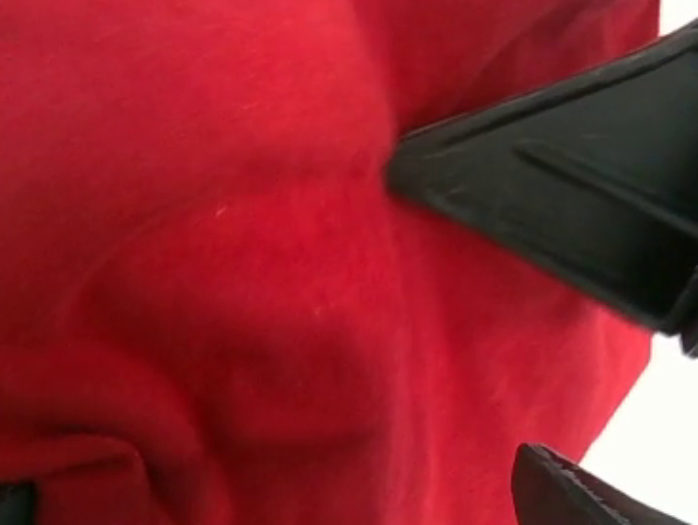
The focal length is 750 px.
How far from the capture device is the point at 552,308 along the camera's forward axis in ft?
0.713

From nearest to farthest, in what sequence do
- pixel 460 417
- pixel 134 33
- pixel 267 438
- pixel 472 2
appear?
pixel 134 33 → pixel 267 438 → pixel 472 2 → pixel 460 417

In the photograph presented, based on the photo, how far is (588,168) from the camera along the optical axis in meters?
0.175

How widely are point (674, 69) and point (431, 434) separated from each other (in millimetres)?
103

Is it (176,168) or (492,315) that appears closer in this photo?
(176,168)

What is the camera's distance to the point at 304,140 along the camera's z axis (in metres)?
0.146

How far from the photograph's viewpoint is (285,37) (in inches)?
5.61

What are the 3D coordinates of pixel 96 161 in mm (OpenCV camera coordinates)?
(-39, -15, 114)

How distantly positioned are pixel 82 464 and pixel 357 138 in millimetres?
86

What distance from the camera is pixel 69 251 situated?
115 mm

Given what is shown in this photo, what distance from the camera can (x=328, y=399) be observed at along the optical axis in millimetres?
155

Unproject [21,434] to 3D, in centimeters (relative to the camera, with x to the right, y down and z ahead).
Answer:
(-5.3, 2.7, 11.6)

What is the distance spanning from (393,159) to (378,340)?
5.0cm

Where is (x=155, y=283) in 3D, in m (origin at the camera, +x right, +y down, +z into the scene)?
(-0.033, 0.004, 0.126)

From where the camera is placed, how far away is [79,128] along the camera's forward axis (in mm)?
113

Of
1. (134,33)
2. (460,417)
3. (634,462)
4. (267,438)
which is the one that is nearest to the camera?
(134,33)

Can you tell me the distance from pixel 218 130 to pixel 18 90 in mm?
33

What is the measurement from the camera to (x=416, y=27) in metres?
0.177

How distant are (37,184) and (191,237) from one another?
28mm

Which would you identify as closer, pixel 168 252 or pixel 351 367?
pixel 168 252

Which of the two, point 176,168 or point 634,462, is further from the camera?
point 634,462

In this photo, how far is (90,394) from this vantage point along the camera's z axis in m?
0.120

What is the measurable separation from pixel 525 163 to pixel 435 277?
0.038m
